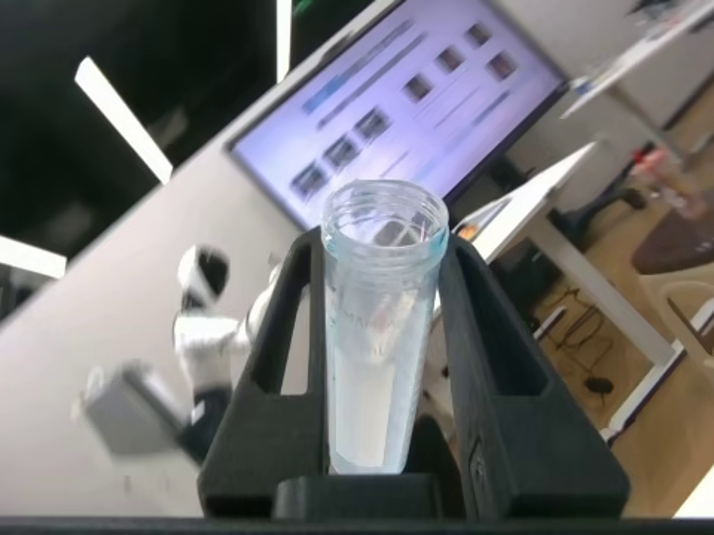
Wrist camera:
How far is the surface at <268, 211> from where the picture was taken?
310.6cm.
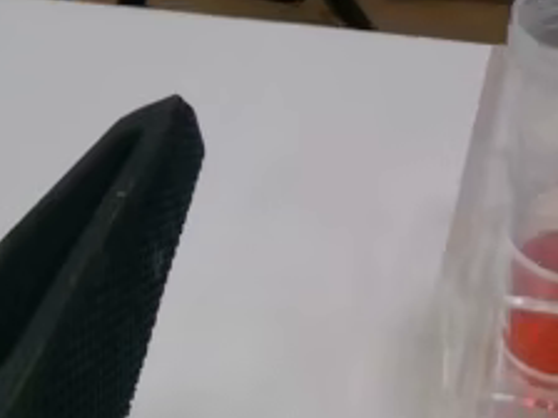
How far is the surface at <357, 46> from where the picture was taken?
33.3cm.
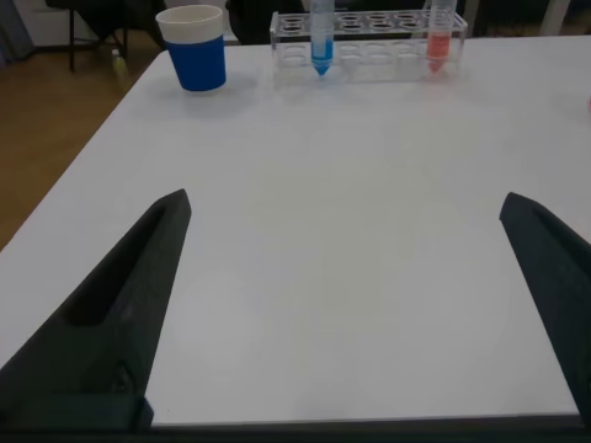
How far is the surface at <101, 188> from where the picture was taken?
37.6cm.
